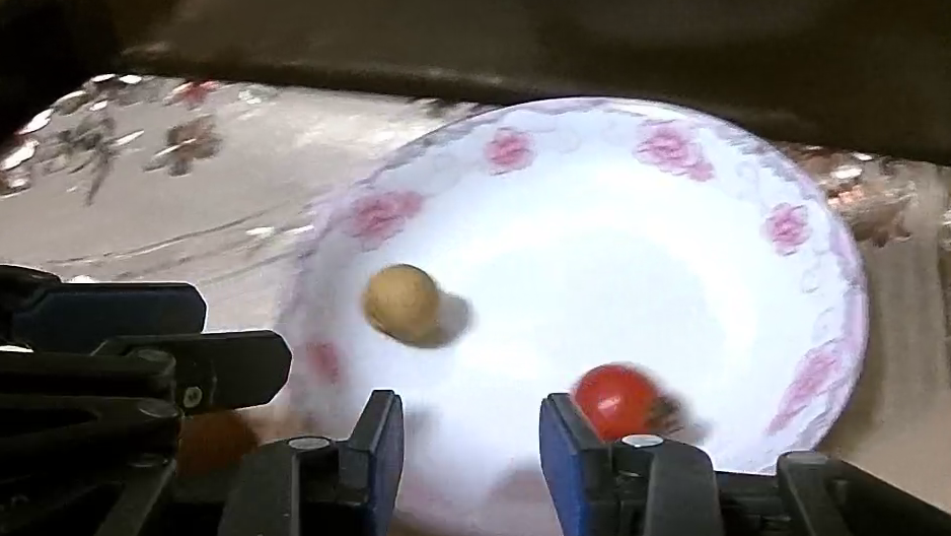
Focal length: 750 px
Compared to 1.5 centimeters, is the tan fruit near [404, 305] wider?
Yes.

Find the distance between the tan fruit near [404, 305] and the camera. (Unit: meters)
Approximately 0.238 meters.

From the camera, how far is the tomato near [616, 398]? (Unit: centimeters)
Approximately 19.3 centimeters.

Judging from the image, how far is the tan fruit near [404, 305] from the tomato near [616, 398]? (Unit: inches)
Approximately 3.1 inches.

